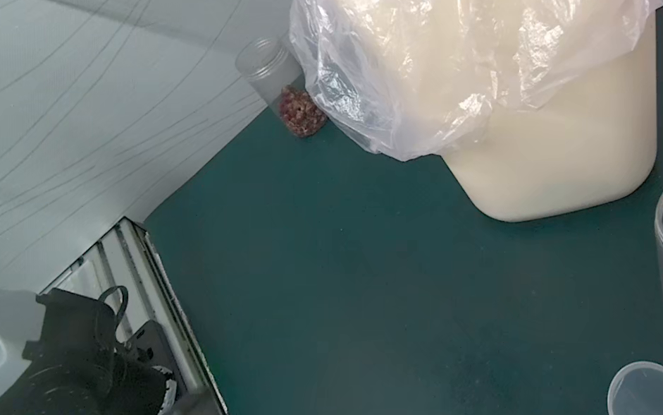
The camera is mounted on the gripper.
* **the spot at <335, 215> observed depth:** 56.7 centimetres
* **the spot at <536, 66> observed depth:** 23.4 centimetres
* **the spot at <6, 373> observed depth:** 41.6 centimetres
